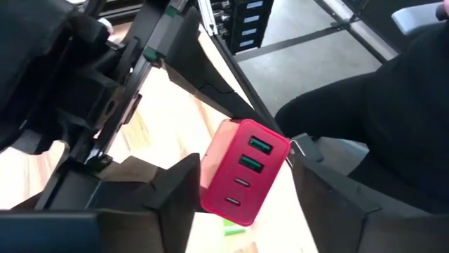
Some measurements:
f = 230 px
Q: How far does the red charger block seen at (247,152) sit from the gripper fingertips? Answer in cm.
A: 1.0 cm
